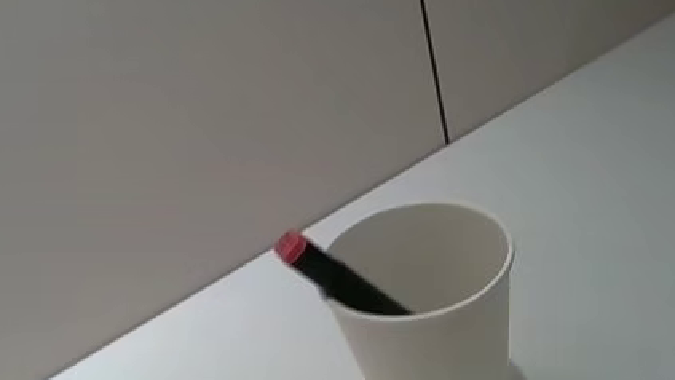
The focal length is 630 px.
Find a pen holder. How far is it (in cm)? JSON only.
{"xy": [442, 257], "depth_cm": 31.8}
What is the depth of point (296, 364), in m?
0.41
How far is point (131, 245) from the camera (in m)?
0.47
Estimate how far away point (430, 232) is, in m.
0.32
